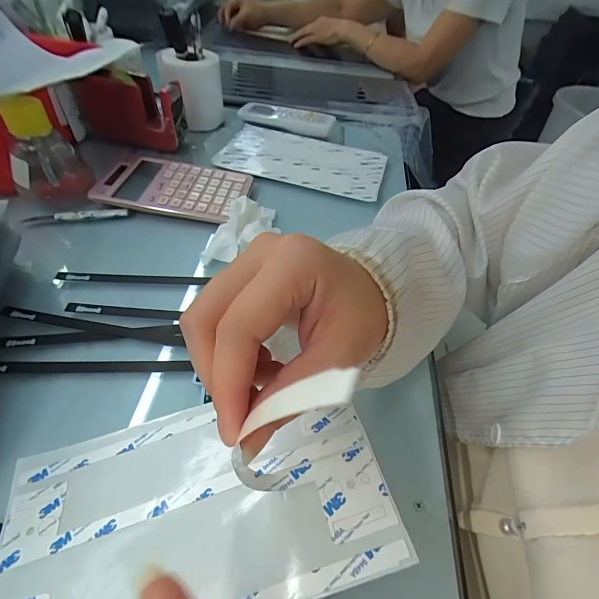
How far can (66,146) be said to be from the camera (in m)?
0.45

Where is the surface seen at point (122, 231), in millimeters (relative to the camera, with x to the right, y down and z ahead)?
(-212, -79, 451)

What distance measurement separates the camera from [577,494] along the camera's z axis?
20.1cm

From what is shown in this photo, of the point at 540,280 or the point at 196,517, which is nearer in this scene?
the point at 196,517

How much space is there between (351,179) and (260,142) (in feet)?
0.54

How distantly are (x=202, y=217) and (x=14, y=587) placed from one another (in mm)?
358

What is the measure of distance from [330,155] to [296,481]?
491 millimetres

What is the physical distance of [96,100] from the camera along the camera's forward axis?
527 mm

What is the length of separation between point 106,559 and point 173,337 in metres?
0.17

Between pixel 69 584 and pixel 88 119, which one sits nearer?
pixel 69 584

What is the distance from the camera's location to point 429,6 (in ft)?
2.95

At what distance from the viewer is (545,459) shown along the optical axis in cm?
22.4

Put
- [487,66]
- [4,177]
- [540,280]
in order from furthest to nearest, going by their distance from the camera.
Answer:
[487,66] → [4,177] → [540,280]

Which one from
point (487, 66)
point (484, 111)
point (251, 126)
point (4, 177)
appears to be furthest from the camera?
point (484, 111)

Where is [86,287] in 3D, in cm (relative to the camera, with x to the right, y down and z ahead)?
(-21.1, -1.0, 36.6)

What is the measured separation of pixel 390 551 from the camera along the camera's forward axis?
16.6 cm

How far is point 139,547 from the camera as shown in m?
0.19

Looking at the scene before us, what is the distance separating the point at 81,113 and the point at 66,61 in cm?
11.9

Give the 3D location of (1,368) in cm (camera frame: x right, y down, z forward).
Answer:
(-24.1, 5.7, 29.6)

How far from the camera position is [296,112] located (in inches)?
24.39

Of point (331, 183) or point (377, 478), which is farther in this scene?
point (331, 183)

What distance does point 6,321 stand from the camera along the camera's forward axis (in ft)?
1.07

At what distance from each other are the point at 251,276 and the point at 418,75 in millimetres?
913
